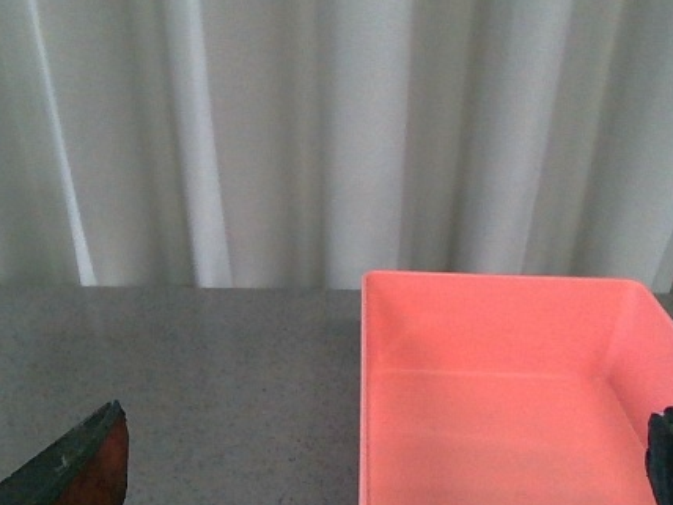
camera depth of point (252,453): 494 millimeters.
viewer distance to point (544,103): 621 millimeters.
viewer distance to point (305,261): 759 millimeters.
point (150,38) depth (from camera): 639 millimeters.
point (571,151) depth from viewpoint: 677 millimeters.
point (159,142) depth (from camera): 692 millimeters.
